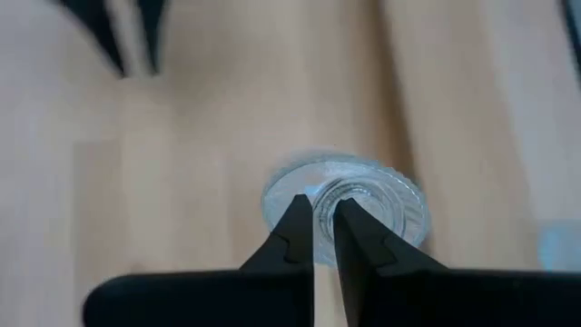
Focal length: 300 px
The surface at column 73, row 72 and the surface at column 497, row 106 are 423 mm apart.
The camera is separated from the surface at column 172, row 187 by 285 mm.
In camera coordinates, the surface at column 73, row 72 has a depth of 289 mm.
